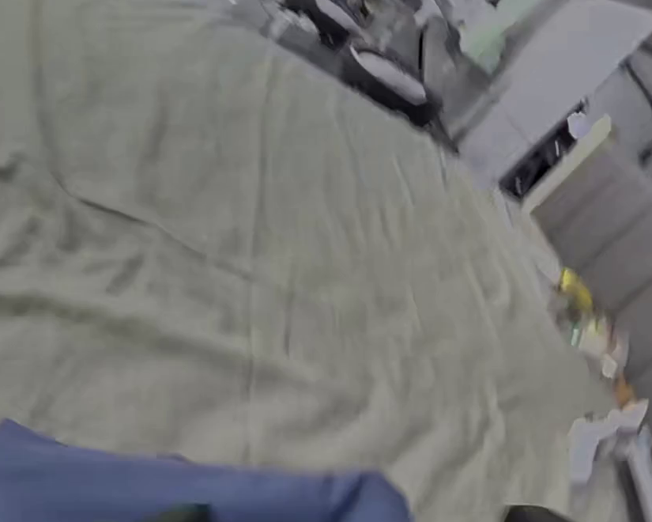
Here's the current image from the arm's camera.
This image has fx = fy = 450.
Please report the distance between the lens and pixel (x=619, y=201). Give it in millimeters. Approx. 1004 mm.
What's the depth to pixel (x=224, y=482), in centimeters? Approx. 23.3 cm.
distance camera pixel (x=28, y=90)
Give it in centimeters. Approx. 39.3 cm.
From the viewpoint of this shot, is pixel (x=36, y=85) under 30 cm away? No.
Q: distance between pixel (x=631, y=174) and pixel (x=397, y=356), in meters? Approx. 0.977 m.
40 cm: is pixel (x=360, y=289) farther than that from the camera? Yes.
